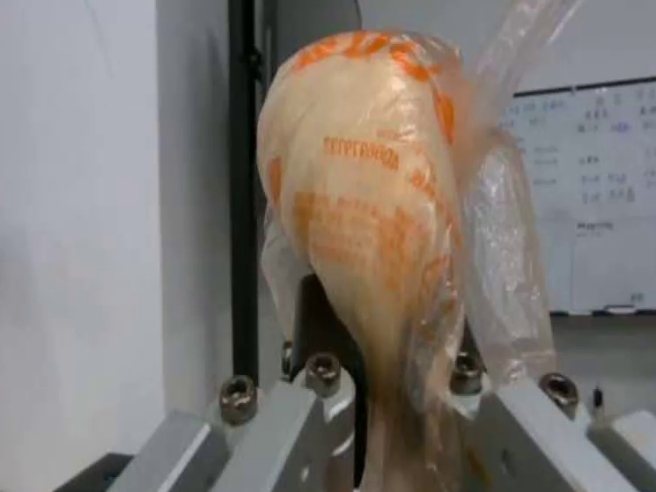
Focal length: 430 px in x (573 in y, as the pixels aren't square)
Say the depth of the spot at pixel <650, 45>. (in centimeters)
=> 243.1 centimeters or so.
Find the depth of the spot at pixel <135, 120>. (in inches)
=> Somewhere near 28.4 inches.
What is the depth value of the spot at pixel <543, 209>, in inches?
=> 98.4 inches, roughly.
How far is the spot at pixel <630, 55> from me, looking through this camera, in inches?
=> Approximately 96.4 inches.
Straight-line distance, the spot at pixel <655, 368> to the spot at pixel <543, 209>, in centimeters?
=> Approximately 99.7 centimeters.
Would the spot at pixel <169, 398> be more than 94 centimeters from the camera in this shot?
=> no
